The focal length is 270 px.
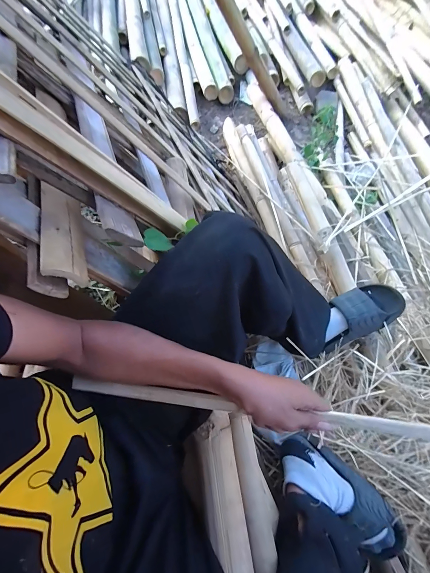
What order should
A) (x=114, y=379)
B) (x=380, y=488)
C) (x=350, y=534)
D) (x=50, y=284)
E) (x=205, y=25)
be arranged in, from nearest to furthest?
(x=50, y=284) → (x=114, y=379) → (x=350, y=534) → (x=380, y=488) → (x=205, y=25)

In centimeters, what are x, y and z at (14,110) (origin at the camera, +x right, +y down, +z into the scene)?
(-18.2, -15.9, 27.2)

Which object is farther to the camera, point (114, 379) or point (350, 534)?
point (350, 534)

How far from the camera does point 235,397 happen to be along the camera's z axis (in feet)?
0.988

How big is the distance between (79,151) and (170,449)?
403 millimetres

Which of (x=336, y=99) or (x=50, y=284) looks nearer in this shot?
(x=50, y=284)

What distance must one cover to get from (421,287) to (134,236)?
2.907 ft

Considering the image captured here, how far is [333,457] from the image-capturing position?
0.477 meters

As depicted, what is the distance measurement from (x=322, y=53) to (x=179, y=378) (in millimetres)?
1978

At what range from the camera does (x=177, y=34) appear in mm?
1782

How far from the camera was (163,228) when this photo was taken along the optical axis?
0.408 meters

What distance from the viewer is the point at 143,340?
34.3cm

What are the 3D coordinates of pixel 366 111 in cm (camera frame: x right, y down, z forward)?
(78.6, -88.9, 140.1)

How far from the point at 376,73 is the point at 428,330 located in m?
1.504

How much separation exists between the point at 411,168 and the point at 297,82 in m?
0.837

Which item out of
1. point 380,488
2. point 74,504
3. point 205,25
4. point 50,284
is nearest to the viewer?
point 74,504

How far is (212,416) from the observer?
15.41 inches

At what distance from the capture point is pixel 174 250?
36.4cm

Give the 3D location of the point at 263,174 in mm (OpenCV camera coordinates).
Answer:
(179, -394, 984)

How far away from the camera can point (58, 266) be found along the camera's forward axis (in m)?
0.301

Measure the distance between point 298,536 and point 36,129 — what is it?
0.583 meters

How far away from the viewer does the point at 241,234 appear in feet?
1.068

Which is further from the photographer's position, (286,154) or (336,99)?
(336,99)
